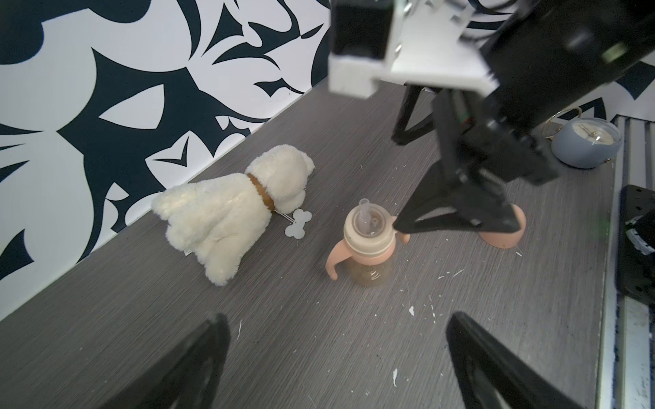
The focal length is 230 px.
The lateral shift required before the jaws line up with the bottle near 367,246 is 36mm right.
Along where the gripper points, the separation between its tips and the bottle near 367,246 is 137mm.
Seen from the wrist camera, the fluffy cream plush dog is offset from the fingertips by 163mm left.
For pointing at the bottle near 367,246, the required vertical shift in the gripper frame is down.
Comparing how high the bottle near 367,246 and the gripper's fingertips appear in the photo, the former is higher.
